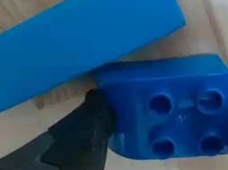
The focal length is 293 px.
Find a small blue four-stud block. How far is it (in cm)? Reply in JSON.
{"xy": [168, 118], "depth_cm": 9.3}
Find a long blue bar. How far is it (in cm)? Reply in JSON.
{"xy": [69, 47], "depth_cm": 8.7}
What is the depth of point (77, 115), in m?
0.087
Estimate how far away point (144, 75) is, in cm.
9.2
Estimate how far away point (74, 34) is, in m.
0.086
